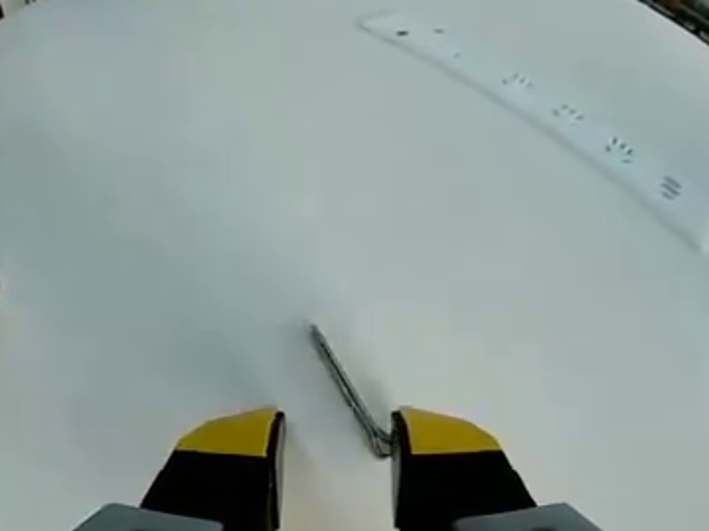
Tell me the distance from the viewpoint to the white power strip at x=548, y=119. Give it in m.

0.240 meters.

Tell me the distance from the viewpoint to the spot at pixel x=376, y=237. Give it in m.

0.176 meters.

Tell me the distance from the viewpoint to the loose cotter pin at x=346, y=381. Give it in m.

0.138 meters.

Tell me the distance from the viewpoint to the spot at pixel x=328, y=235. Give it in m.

0.175 meters.

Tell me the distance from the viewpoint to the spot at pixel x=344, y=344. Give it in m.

0.149 meters.

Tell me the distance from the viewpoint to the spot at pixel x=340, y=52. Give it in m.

0.267 meters.

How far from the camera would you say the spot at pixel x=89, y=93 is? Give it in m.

0.229 meters.

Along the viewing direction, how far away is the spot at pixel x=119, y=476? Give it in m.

0.112 meters.

